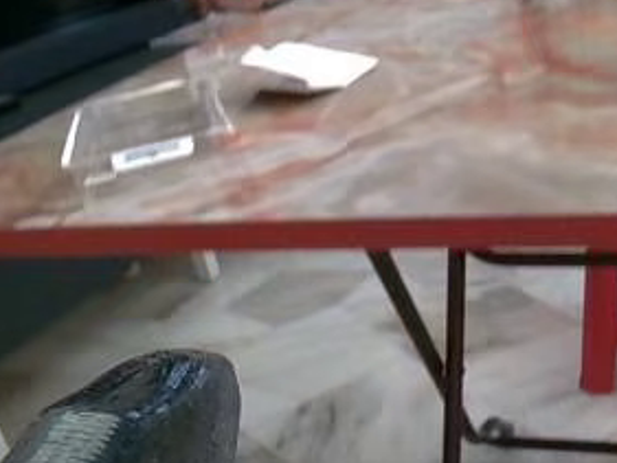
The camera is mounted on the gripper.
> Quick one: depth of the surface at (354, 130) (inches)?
The surface at (354, 130) sits about 23.3 inches away.
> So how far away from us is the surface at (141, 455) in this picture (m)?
Its depth is about 0.075 meters.
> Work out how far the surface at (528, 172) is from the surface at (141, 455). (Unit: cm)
About 41.6 centimeters, straight-line.
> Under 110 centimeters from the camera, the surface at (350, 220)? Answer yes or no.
yes
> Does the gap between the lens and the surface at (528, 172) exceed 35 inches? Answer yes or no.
no
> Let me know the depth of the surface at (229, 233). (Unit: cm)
It's 49.3 centimeters away.
